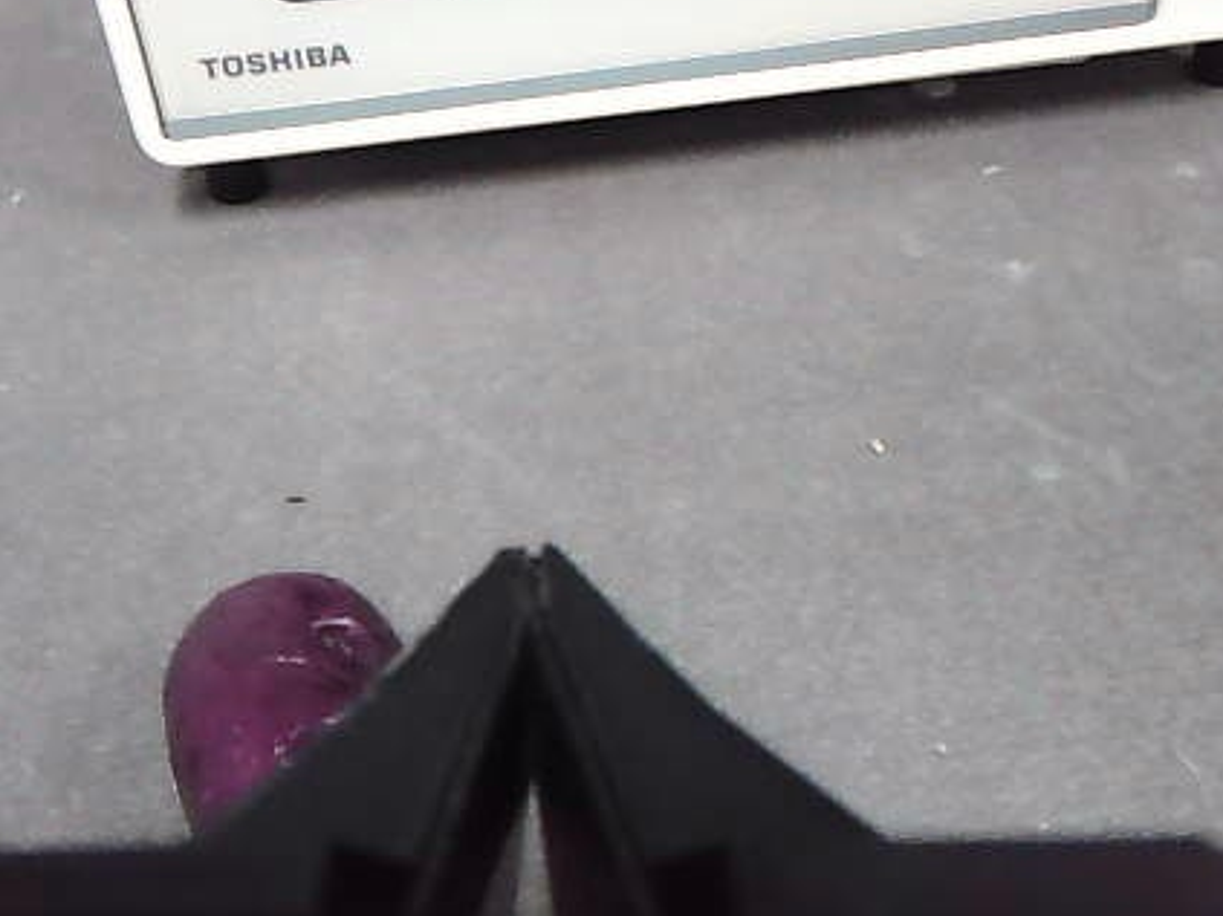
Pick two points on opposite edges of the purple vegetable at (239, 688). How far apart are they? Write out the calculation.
Physical size ≈ 3.9 cm
Edge pixels: (168, 751), (353, 590)
Apparent size = sqrt((353 - 168)^2 + (751 - 590)^2) = 245 px
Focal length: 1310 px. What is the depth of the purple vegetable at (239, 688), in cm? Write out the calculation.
Depth = focal length * physical size / apparent size = 1310 * 3.9 / 245 = 20.9 cm
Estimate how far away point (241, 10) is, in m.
0.367
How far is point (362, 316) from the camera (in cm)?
36.1
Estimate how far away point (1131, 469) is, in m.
0.288
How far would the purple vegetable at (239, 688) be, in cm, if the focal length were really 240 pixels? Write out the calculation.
Depth = focal length * physical size / apparent size = 240 * 3.9 / 245 = 3.8 cm
